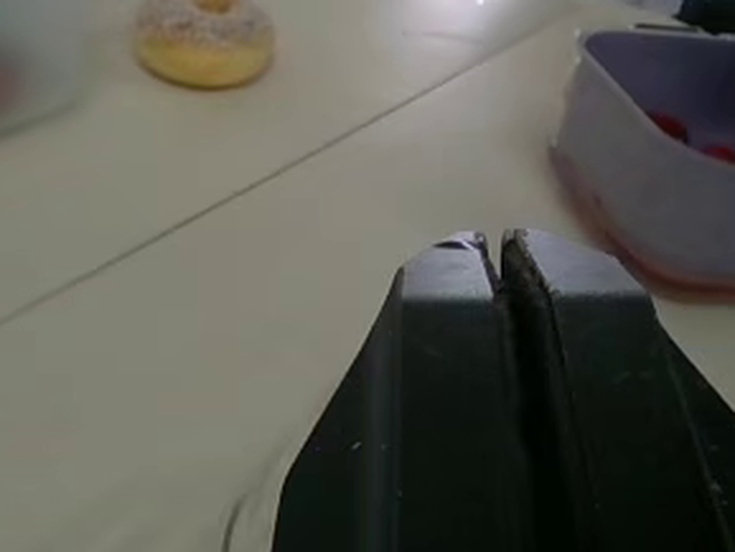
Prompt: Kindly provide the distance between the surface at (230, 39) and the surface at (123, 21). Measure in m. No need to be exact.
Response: 0.09

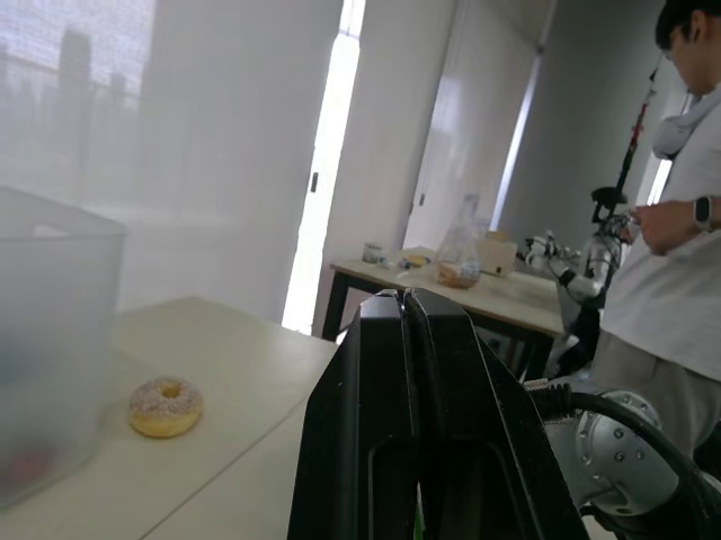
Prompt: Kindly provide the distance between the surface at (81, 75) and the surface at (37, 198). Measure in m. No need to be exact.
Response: 0.39

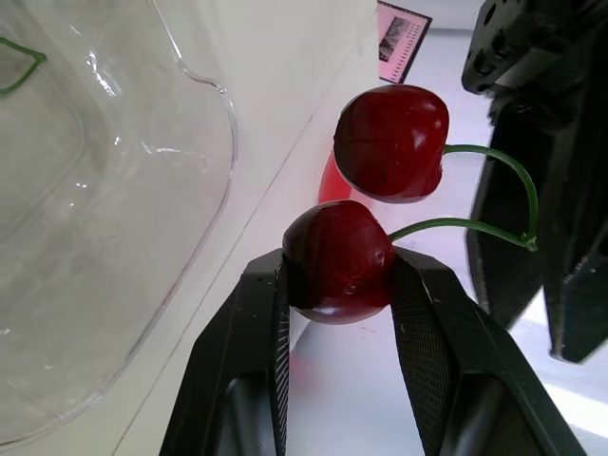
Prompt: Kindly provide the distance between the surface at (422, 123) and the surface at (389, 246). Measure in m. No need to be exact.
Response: 0.03

